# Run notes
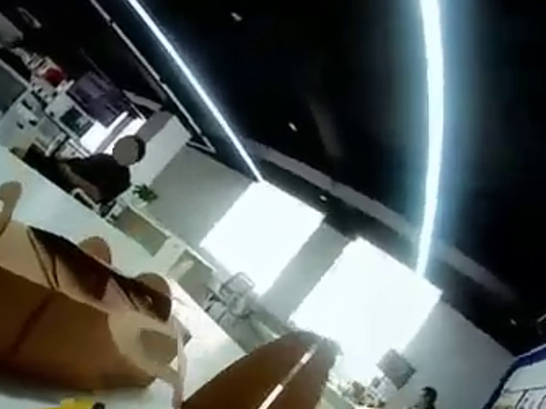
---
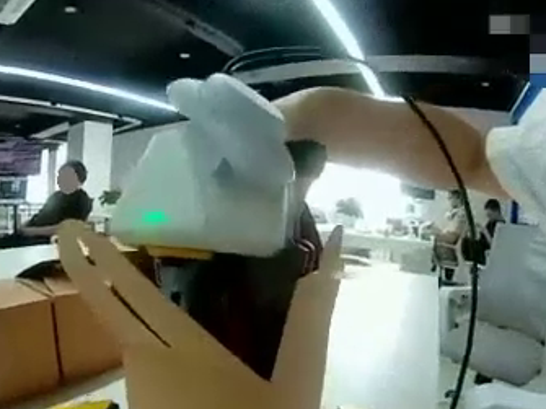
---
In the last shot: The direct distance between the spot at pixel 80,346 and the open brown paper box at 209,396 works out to 0.6 feet.
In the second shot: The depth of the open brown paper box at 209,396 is 0.5 feet.
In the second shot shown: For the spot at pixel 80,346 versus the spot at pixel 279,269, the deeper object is the spot at pixel 80,346.
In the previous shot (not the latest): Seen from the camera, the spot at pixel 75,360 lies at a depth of 0.7 feet.
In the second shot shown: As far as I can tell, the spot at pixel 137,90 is 14.5 feet from the camera.
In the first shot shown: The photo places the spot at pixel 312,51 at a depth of 8.8 feet.
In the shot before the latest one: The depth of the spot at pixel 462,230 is 10.6 feet.
